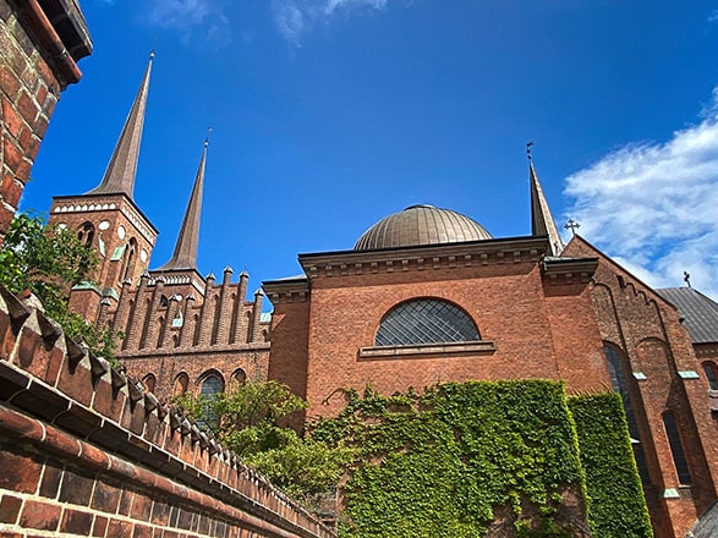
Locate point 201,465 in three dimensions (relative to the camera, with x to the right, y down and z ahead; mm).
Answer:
(-1270, 1583, 4107)

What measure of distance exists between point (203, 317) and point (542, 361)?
72.1 feet

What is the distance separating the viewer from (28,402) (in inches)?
81.6

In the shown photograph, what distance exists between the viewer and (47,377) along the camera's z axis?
2102 mm

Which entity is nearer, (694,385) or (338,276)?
(338,276)

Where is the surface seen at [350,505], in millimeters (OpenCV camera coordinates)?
(-226, 6408, 13738)

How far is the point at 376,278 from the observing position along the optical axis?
16.9 m

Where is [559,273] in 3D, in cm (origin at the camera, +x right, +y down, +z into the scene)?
(659, 14, 1655)

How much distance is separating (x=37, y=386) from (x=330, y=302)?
48.9ft

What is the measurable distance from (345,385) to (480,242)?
20.4 ft

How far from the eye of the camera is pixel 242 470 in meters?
5.29

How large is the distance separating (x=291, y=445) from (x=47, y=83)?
41.9 feet

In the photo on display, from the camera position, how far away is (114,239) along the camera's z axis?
39.0 meters

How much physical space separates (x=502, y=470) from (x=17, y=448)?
13.2 metres

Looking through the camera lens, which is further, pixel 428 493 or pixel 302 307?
pixel 302 307

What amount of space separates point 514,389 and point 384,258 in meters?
5.75

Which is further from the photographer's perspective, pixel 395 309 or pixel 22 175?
pixel 395 309

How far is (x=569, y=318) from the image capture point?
52.8 ft

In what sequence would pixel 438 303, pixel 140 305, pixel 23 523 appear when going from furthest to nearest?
1. pixel 140 305
2. pixel 438 303
3. pixel 23 523

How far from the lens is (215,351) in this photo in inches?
1161

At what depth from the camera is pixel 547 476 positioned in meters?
13.0

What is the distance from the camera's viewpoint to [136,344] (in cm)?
3103

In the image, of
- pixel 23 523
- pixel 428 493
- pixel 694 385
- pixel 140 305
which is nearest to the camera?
pixel 23 523
